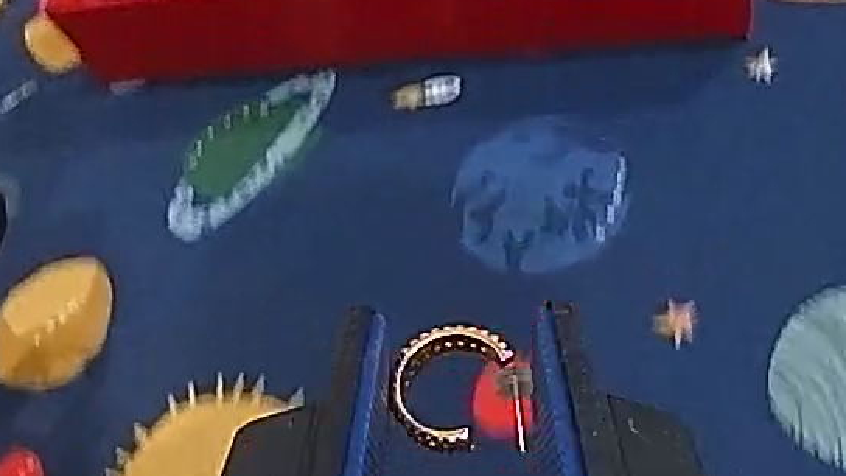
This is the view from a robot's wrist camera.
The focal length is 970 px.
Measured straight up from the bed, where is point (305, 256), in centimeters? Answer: 0.0 cm.
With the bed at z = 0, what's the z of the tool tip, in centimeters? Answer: 9.3 cm.
